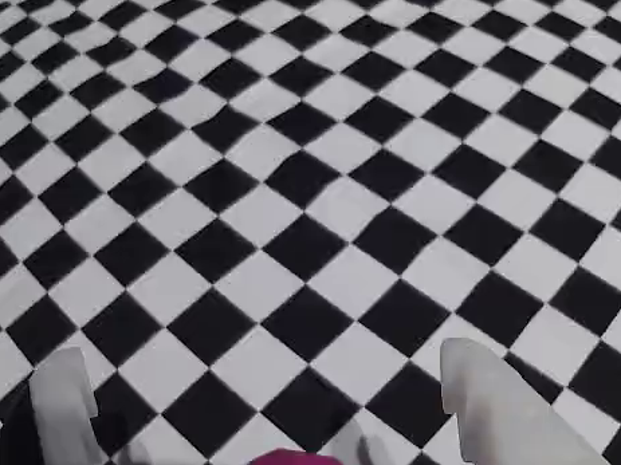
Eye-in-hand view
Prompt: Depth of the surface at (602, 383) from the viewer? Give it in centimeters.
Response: Roughly 19.3 cm.

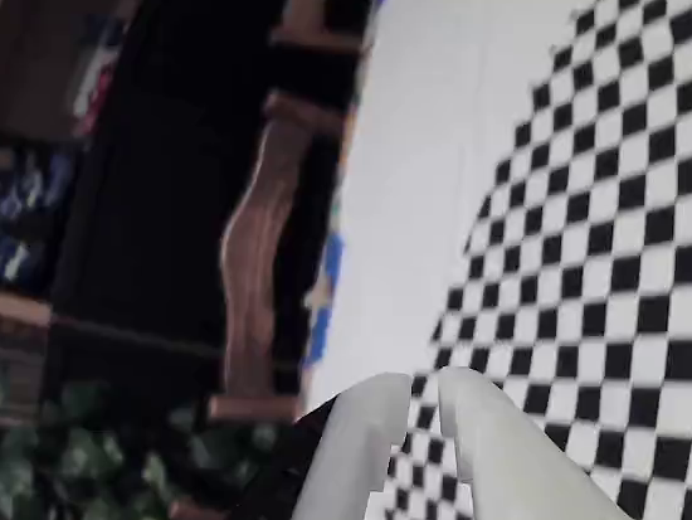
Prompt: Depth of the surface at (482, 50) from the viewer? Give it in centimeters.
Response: Roughly 46.5 cm.

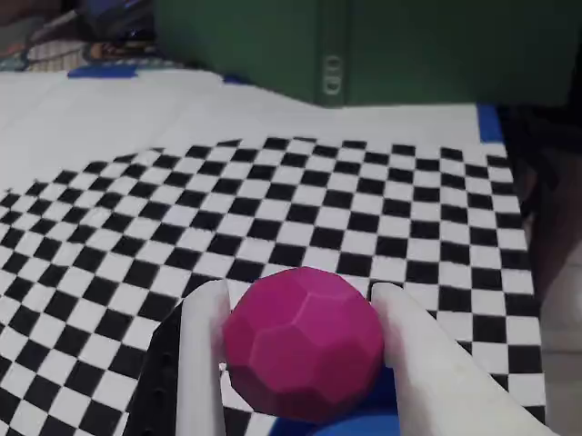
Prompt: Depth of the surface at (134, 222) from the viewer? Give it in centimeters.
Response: Roughly 31.2 cm.

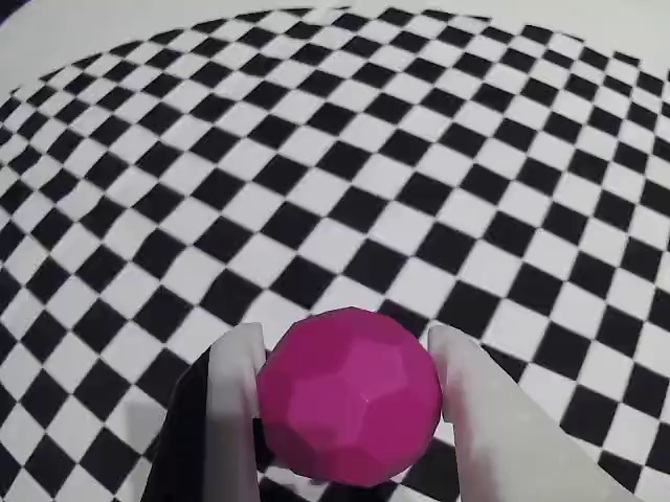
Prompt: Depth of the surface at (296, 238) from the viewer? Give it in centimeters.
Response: Roughly 23.0 cm.

